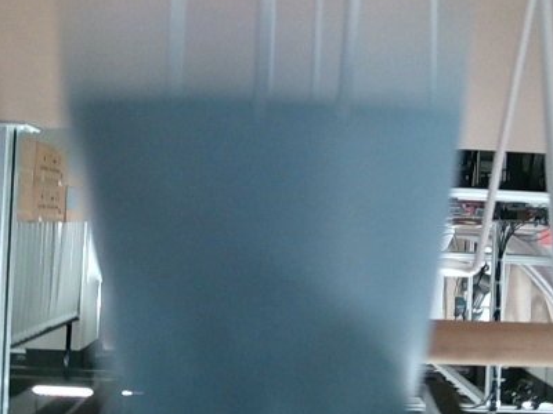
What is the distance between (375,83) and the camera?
0.349 ft

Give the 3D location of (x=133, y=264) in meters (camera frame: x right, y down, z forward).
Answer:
(-0.029, 0.012, 0.109)

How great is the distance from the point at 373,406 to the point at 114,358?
5.7cm

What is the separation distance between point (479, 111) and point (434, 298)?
512 mm

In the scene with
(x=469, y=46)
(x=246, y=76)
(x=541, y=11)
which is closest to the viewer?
(x=246, y=76)

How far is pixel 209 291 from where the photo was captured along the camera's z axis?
0.355ft

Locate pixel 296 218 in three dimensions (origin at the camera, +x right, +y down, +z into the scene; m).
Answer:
(0.004, 0.002, 0.106)

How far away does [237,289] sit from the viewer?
0.354ft

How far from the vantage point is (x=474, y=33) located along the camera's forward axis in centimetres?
35.8

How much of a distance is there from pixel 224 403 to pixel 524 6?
30.3 centimetres

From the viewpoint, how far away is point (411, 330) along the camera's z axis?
0.116 m

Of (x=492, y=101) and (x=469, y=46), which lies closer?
(x=469, y=46)

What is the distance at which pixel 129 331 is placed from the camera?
0.113m

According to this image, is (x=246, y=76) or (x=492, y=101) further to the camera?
(x=492, y=101)

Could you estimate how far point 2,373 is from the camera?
2.712ft

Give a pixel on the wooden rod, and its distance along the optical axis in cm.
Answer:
[552,344], 15.5 cm

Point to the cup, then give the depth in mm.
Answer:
[263,307], 108 mm

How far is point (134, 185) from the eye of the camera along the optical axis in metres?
0.105

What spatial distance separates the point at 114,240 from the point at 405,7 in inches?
10.71
